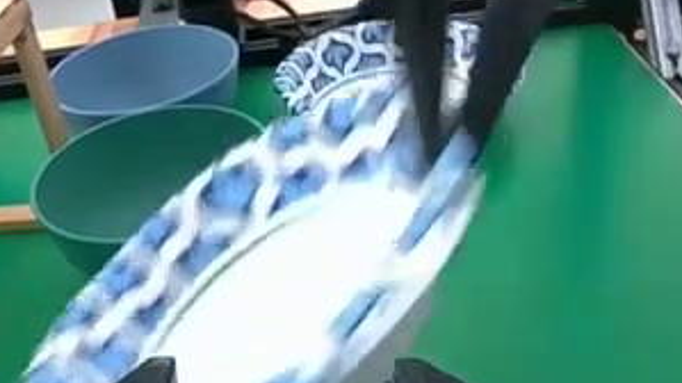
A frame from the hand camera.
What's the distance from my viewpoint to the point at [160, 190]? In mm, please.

499 mm.

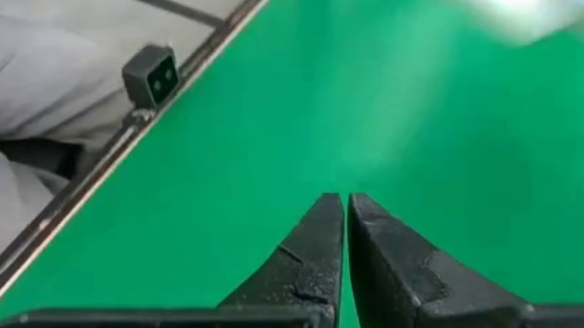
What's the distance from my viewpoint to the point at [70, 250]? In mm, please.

348 mm.

